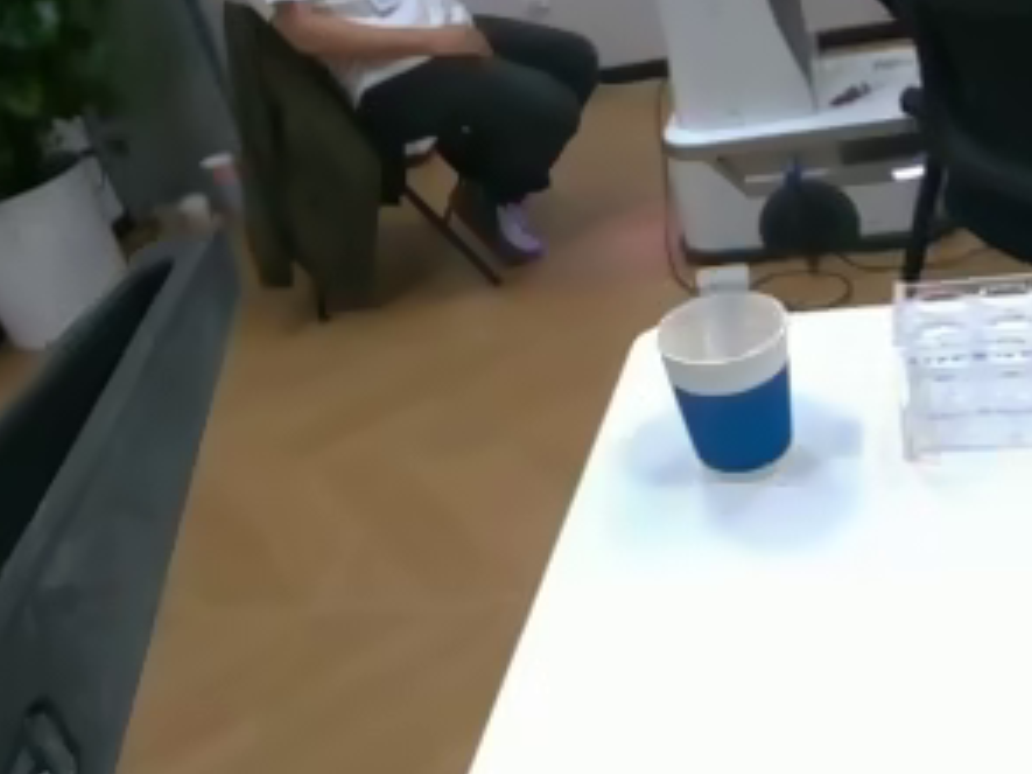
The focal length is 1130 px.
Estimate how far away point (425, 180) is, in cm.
334.3
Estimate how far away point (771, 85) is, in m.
2.29
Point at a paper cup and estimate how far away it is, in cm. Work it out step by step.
Pixel: (725, 334)
Edges: (722, 295), (729, 470)
Apparent size = √((729 − 722)² + (470 − 295)²) = 175 px
Physical size ≈ 10.3 cm
Depth = focal length × physical size ÷ apparent size = 1130 × 10.3 ÷ 175 = 66.5 cm
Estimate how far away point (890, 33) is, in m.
3.39
